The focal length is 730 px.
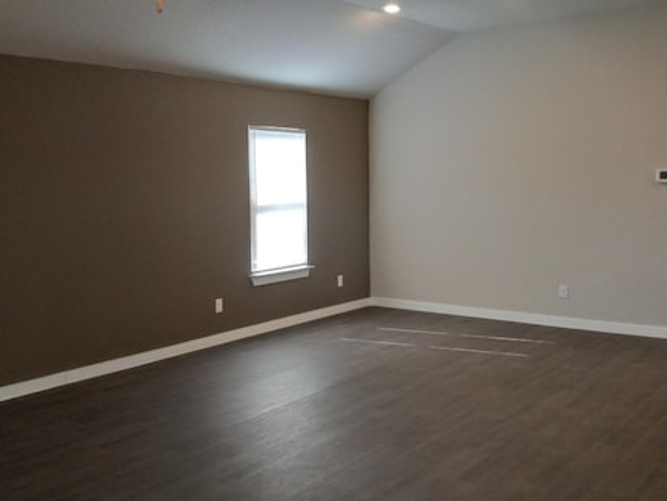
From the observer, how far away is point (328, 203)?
688 centimetres

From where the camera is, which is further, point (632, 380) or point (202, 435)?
point (632, 380)

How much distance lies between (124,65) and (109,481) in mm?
2900

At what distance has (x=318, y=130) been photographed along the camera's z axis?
264 inches

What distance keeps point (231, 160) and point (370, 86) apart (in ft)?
6.09

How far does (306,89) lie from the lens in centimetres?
648

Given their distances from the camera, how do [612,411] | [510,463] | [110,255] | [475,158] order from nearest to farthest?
[510,463]
[612,411]
[110,255]
[475,158]

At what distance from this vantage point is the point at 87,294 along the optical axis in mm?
4846

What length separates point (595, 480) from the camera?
314cm

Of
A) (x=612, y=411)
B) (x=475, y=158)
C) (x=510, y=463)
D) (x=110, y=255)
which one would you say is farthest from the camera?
(x=475, y=158)

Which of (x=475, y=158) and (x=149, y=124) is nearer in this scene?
(x=149, y=124)

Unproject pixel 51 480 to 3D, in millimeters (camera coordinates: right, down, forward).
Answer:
(-1245, 1012, 3199)

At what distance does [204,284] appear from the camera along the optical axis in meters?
5.68

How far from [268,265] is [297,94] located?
1.55 metres

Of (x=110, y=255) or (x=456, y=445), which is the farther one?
(x=110, y=255)

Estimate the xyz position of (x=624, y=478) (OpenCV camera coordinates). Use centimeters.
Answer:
(126, 99, 315)

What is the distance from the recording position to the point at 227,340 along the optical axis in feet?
19.3

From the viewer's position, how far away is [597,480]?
3135 millimetres

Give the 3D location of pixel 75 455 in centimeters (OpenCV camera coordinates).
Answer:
(-124, 98, 348)

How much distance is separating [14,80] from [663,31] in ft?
15.4

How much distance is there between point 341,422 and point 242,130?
9.43ft

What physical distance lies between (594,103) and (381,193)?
2231 mm

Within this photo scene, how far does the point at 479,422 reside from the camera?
12.8 feet
